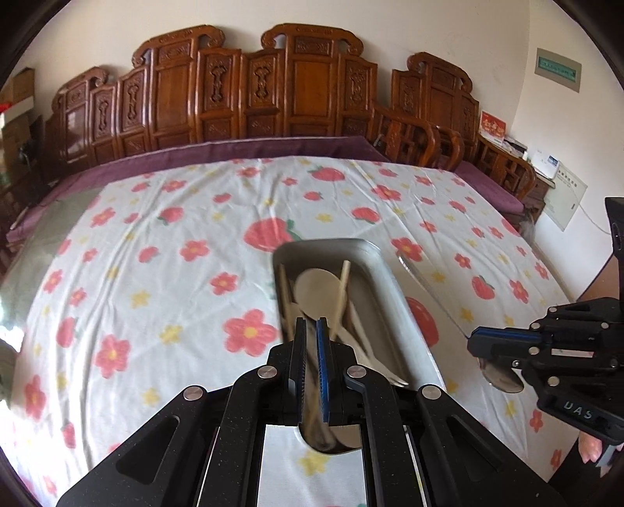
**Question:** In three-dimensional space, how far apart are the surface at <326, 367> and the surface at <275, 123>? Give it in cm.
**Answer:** 121.6 centimeters.

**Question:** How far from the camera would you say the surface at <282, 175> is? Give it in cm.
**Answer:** 49.4 centimeters.

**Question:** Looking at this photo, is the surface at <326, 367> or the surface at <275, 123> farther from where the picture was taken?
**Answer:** The surface at <275, 123>.

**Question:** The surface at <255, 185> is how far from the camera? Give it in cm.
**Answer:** 45.2 centimeters.

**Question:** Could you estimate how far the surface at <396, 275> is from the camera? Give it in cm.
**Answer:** 31.5 centimeters.

